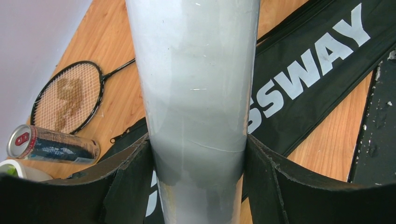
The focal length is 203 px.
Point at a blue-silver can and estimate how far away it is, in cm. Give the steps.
Position in the image: (54, 145)
Opposite edges: (52, 162), (54, 131)
Size in the image = √((54 - 52)² + (162 - 131)²) = 31 px
Physical size ≈ 5.2 cm
Distance from the camera = focal length · physical size / size in the image = 203 · 5.2 / 31 = 34.1 cm
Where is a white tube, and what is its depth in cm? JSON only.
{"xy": [196, 93], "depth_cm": 8.8}
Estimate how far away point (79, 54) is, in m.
0.540
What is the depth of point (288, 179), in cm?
7.3
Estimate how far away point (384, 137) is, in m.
0.251
